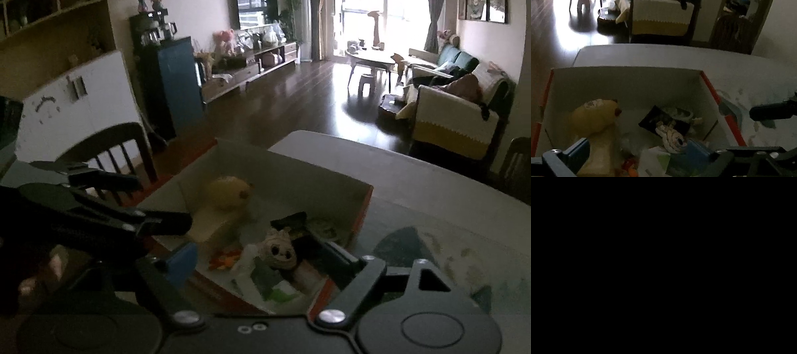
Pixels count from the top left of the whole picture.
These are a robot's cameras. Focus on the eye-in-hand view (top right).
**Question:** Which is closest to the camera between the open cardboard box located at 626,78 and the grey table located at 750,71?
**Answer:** The open cardboard box.

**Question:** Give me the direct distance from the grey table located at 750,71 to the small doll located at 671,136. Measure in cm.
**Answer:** 52.0 cm.

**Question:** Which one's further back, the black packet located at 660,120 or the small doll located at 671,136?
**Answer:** The black packet.

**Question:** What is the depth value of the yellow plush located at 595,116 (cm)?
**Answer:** 25.4 cm.

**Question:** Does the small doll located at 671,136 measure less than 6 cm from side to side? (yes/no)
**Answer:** Yes.

